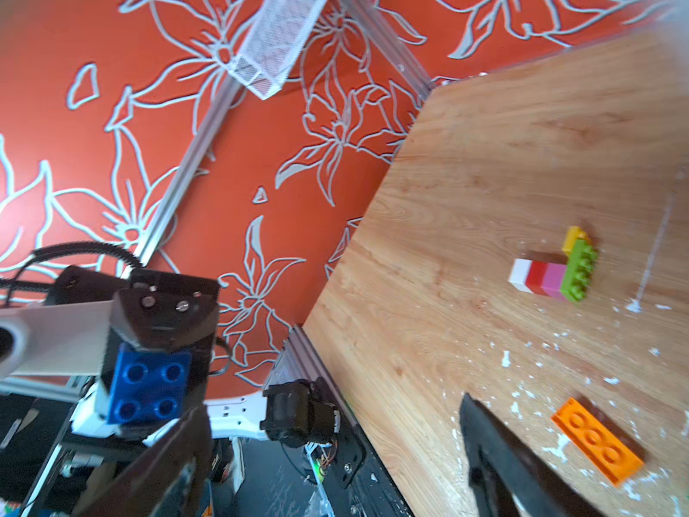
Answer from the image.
what depth is the bench at pixel column 513, row 134 at
0.526 m

At what distance from the camera does pixel column 346, row 300 appear?
0.702 m

Say the depth of pixel column 169, row 146.
0.605 m

Give an estimate of the distance between pixel column 7, row 239 and the bench at pixel column 513, row 134.
0.963 m

Which is the closer of the two, pixel column 48, row 323 or pixel column 7, row 239?
pixel column 48, row 323

Looking at this photo, what's the depth of pixel column 465, row 76?
0.727 m

Along the viewing direction, how far away is pixel column 493, row 402?
0.378 m

Depth of pixel column 645, row 385 from the viewer?
0.288 m

